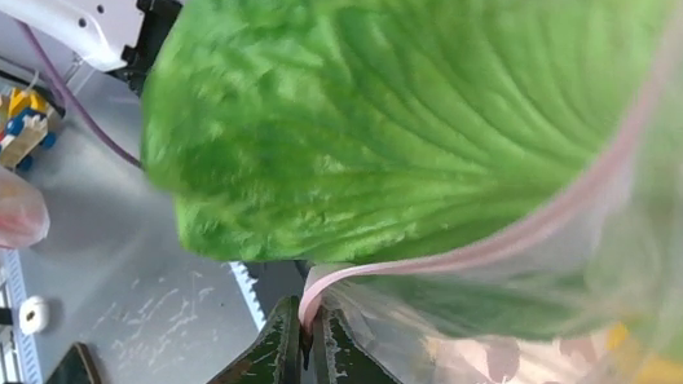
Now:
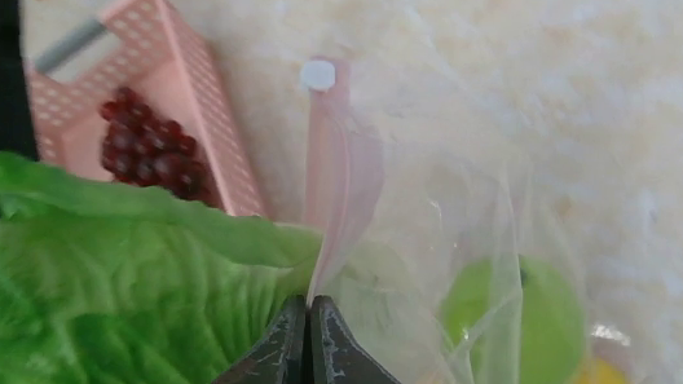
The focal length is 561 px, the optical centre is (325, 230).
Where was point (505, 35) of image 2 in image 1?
out of view
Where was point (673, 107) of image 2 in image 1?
out of view
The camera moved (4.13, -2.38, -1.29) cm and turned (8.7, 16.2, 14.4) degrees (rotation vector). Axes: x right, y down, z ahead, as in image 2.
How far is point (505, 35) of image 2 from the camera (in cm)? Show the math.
In image 1: out of view, so can't triangulate
Depth ≈ 42.4 cm
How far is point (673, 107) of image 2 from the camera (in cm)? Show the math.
In image 1: out of view, so can't triangulate
Depth ≈ 36.8 cm
